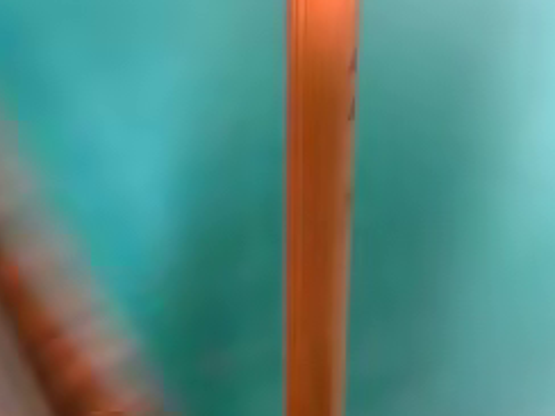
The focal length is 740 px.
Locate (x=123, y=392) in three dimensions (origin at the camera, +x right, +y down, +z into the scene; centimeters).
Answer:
(-4.0, 4.8, 19.2)

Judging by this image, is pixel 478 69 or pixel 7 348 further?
pixel 7 348

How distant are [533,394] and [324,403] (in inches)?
4.39

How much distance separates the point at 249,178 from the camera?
7.10 inches

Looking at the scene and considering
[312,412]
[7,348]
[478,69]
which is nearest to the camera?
[312,412]

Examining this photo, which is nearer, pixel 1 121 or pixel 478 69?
pixel 478 69

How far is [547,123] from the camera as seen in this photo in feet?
0.54

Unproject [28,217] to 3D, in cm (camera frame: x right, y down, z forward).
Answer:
(-6.3, 0.3, 19.1)

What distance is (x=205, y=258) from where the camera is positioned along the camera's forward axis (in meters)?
0.19

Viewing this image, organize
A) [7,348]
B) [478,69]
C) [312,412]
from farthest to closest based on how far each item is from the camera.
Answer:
[7,348] > [478,69] > [312,412]

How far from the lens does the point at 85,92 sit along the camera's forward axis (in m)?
0.18

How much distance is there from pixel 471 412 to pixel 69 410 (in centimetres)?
10.2

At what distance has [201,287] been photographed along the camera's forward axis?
0.19m

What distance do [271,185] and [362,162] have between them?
2.3 centimetres

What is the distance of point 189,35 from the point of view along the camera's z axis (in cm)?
17.6

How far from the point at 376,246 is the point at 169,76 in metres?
0.06

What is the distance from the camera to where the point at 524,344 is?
0.17m

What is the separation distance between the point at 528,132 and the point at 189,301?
0.09 m

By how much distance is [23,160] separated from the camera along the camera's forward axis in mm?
190

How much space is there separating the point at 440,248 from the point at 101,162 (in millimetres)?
86

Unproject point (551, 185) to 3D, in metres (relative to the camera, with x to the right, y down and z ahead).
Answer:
(0.063, -0.005, 0.168)

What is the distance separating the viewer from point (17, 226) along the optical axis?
19.1 cm

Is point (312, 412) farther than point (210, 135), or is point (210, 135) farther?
point (210, 135)
